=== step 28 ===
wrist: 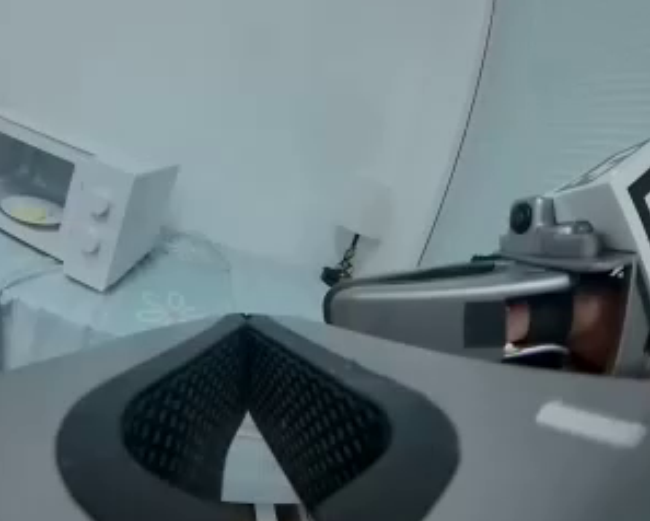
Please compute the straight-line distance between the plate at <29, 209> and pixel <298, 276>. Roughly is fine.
about 800 mm
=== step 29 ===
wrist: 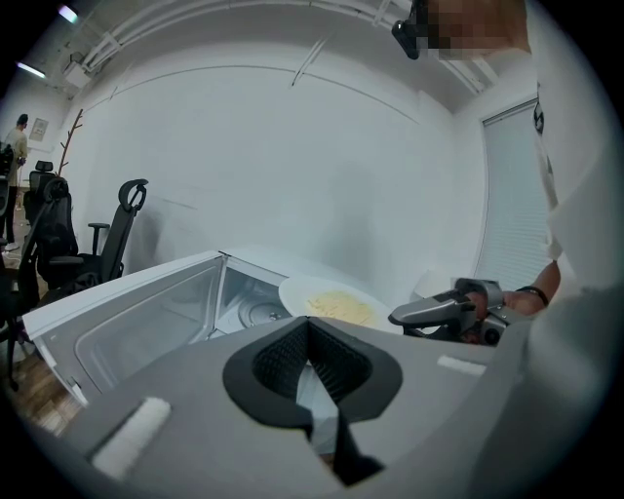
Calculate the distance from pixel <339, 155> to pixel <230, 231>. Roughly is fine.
about 731 mm
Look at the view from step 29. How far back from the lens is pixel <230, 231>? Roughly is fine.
about 738 mm
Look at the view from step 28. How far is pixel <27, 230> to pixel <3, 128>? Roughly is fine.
about 225 mm
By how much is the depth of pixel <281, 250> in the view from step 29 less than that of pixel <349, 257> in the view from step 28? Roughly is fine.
389 mm
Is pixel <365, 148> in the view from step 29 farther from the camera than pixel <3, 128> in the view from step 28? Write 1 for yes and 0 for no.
1
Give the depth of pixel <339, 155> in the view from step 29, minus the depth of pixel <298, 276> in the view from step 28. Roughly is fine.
-379 mm
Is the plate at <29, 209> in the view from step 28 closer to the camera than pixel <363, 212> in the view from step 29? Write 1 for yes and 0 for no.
1
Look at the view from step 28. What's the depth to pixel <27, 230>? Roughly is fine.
about 517 mm
